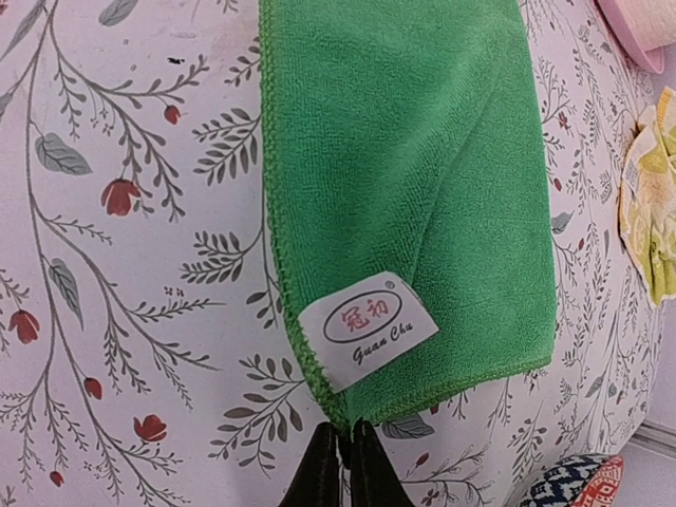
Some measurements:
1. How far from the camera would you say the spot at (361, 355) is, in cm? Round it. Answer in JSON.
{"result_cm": 12}
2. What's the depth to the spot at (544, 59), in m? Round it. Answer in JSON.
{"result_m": 0.19}
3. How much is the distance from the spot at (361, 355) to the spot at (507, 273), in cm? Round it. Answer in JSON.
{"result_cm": 8}
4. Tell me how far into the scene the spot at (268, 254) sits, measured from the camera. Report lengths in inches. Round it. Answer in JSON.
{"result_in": 5}
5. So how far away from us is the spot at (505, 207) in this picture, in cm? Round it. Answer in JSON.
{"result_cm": 16}
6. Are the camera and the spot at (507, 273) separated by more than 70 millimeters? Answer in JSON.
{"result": true}
